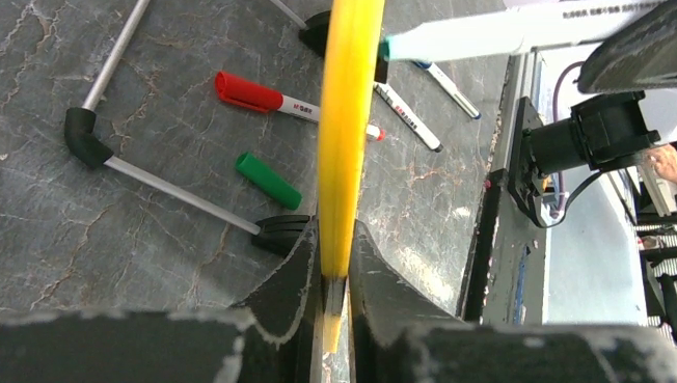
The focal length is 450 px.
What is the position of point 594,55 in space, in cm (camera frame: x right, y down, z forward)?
(5.9, -3.1, 10.1)

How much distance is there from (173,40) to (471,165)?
1.075ft

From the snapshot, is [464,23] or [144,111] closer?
[464,23]

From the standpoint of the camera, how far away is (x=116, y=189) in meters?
0.192

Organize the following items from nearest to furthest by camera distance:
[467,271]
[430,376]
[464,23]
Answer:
[430,376], [464,23], [467,271]

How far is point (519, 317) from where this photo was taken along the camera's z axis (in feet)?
1.476

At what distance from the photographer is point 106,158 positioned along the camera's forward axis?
0.189m

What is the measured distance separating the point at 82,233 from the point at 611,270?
831mm

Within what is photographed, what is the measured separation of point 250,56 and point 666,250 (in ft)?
13.953

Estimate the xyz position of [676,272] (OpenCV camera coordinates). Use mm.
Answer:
(2723, 652, 3591)

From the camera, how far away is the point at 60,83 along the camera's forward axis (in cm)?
18.5

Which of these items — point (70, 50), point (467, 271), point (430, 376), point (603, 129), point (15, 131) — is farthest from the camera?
point (603, 129)

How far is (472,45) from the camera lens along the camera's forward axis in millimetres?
91

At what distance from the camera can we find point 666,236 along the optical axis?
3.688 m

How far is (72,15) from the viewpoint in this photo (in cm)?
19.5

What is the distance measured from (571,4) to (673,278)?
14.479 ft

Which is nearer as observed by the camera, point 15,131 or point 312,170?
point 15,131

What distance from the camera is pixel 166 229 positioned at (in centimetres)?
20.5

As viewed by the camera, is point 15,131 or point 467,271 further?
point 467,271

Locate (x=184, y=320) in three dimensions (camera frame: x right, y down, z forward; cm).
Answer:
(-1.2, 1.0, 3.6)

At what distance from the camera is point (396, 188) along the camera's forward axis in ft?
1.145

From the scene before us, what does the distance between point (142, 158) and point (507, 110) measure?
50.5 centimetres

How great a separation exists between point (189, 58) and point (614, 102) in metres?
0.453
